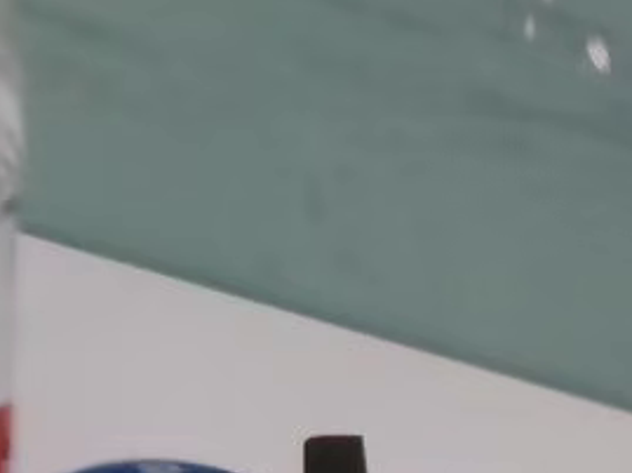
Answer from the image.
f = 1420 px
| measured distance the surface at (297, 17) to the surface at (247, 128) | 5.1 centimetres |
| measured distance the surface at (395, 354) to the surface at (600, 307) | 8.0 centimetres |
| measured distance the surface at (487, 464) to the surface at (316, 276) | 13.6 centimetres |
| the surface at (365, 17) distance from lens | 53.7 centimetres |
| distance camera to the surface at (395, 354) | 54.5 centimetres |
| closer to viewer the surface at (297, 17) vs the surface at (487, 464) | the surface at (487, 464) |
| range to the surface at (316, 276) | 57.2 centimetres |
| viewer distance to the surface at (600, 307) | 51.6 centimetres |
